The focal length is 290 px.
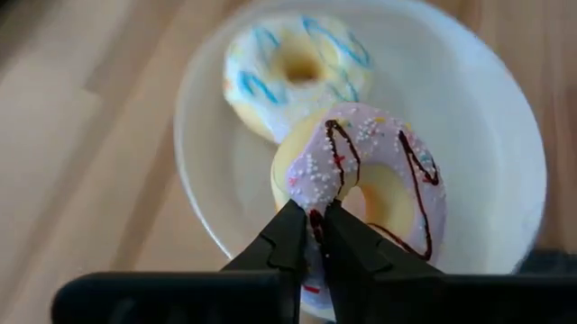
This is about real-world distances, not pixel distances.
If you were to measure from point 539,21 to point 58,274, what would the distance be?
35.3 centimetres

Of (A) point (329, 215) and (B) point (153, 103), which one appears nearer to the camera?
(A) point (329, 215)

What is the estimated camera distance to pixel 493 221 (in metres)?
0.155

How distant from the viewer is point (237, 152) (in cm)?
15.7

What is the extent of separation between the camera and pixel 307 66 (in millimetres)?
156

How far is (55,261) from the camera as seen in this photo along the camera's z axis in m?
0.133

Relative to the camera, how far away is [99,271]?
13.8cm

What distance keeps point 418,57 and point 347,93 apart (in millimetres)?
75

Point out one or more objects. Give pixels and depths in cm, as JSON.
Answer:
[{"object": "pink donut", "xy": [368, 184], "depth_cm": 11.7}, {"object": "white plate", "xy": [488, 126], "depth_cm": 17.6}]

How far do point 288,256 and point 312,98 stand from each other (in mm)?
94

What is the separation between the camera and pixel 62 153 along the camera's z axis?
0.495ft

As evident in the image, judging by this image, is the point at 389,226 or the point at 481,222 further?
the point at 481,222

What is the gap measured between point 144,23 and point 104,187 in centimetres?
10.8

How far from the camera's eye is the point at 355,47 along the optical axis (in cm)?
15.5

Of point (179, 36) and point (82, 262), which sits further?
point (179, 36)

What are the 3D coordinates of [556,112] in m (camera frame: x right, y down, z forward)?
(0.180, -0.035, 0.196)

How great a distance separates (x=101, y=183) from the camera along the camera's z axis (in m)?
0.148

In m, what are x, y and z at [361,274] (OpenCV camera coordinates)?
(0.016, 0.024, 0.064)
